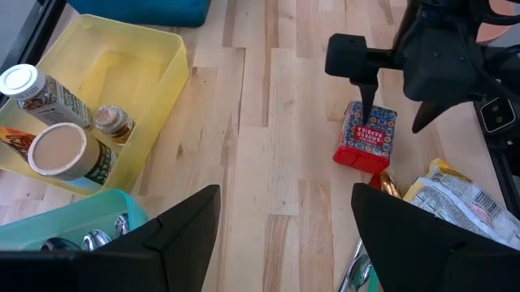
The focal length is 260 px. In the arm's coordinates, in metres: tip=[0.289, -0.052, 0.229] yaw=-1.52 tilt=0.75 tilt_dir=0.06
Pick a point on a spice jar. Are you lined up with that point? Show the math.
Spice jar: at (45, 100)
Where the gripper would land if lowered straight down: (273, 239)
Offset right in the picture ≈ -0.281 m
Offset up in the picture ≈ 0.158 m
Picture right, in the arm's axes = (cos(yaw), sin(yaw)) = (cos(-1.52), sin(-1.52)) = (0.051, -0.999)
Picture up, in the arm's axes = (-sin(yaw), cos(yaw)) = (0.999, 0.051)
Move = offset right × picture right + offset up × picture up = -0.281 × (0.051, -0.999) + 0.158 × (0.999, 0.051) = (0.144, 0.289) m
Goal = tip + move = (0.289, -0.052) + (0.144, 0.289) = (0.433, 0.237) m
Distance to move = √(0.144² + 0.289²) = 0.323 m
Lined up (within 0.02 m)? 0.323 ≥ 0.02, so no
